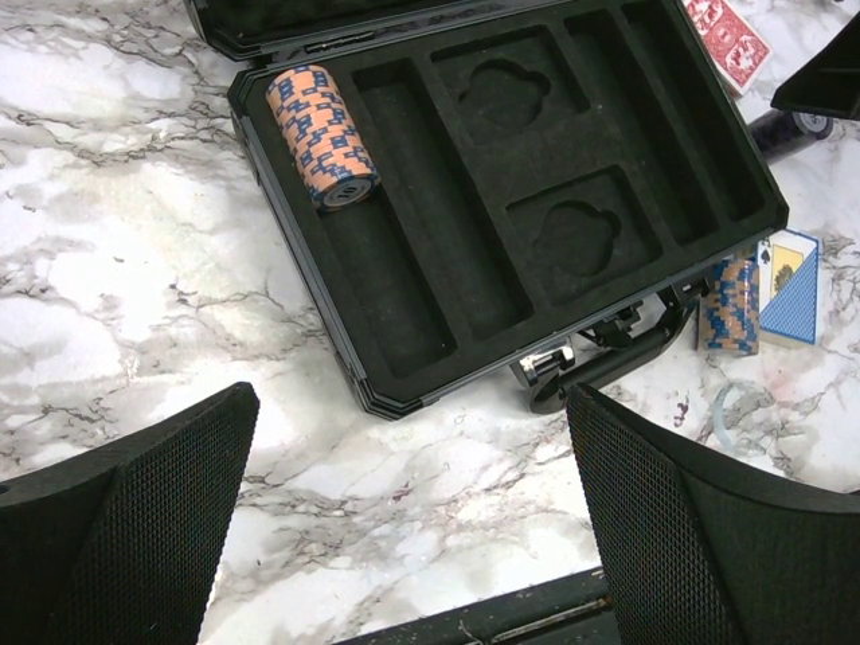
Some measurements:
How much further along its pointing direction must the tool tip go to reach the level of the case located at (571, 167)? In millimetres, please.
209 millimetres
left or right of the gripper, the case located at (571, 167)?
right
